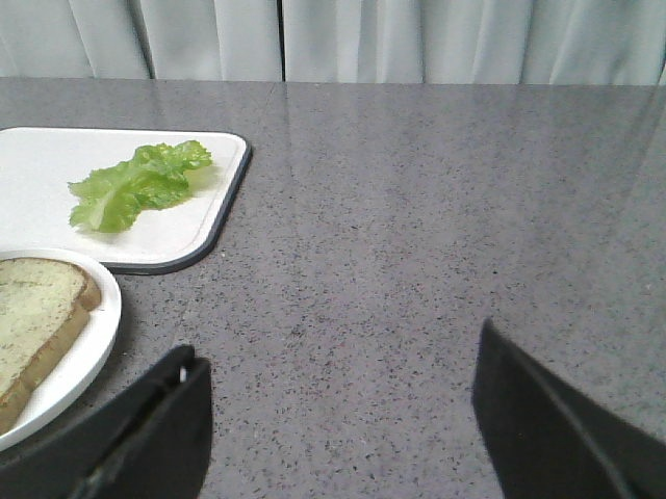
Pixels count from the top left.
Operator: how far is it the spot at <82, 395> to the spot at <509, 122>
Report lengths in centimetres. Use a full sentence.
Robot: A straight line from the spot at <82, 395> to the spot at <509, 122> would be 54.4 centimeters long.
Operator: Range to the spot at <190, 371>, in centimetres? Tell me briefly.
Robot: The spot at <190, 371> is at a depth of 10.2 centimeters.
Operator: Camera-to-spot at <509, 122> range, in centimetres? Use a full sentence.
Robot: Measured from the camera, the spot at <509, 122> is 63.4 centimeters away.
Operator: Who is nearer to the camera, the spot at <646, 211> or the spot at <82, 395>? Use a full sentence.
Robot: Depth-wise, of the spot at <646, 211> and the spot at <82, 395>, the nearer is the spot at <82, 395>.
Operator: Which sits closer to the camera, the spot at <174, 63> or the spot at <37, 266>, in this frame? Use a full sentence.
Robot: Comparing the spot at <174, 63> with the spot at <37, 266>, the nearer to the camera is the spot at <37, 266>.
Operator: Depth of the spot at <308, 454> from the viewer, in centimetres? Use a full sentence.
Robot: From where the picture was taken, the spot at <308, 454> is about 28.9 centimeters away.
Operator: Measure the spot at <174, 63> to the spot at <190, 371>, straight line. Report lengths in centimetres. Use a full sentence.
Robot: From the spot at <174, 63> to the spot at <190, 371> it is 72.5 centimeters.
